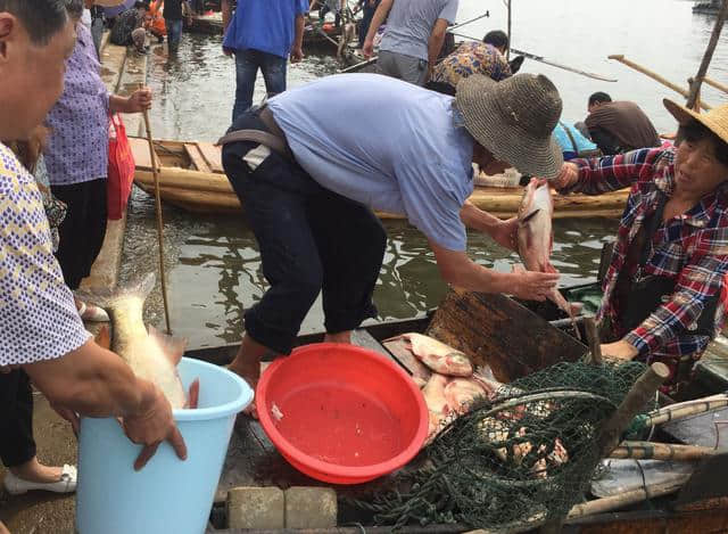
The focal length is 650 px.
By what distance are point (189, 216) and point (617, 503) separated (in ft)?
19.2

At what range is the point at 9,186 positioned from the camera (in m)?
1.37

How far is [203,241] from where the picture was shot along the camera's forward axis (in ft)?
23.6

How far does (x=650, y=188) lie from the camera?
3.80 meters

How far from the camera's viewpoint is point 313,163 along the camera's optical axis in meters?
3.02

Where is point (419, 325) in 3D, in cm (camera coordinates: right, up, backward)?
(40, -43, -473)

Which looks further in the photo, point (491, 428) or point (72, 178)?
point (72, 178)

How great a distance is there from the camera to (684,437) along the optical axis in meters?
3.16

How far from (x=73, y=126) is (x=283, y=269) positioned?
168cm

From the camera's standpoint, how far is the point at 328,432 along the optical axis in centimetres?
348

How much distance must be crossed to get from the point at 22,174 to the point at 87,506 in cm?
143

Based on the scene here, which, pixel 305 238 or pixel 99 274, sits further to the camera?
pixel 99 274

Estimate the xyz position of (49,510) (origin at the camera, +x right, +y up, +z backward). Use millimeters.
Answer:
(-1502, -1163, -3082)

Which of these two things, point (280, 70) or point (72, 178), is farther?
point (280, 70)

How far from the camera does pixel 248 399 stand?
2.29 metres

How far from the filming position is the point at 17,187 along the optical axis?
1394 millimetres

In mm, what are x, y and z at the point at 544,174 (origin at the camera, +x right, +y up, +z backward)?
(820, 419, -2936)

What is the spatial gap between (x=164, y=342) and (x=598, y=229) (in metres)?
7.92

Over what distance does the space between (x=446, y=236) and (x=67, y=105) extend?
2.35 m

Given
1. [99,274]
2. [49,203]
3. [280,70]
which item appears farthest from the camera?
[280,70]

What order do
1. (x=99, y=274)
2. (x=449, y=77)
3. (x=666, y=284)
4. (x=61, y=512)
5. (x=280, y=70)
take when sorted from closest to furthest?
(x=61, y=512), (x=666, y=284), (x=99, y=274), (x=449, y=77), (x=280, y=70)

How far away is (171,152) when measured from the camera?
26.0ft

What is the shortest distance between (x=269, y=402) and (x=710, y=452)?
207 cm
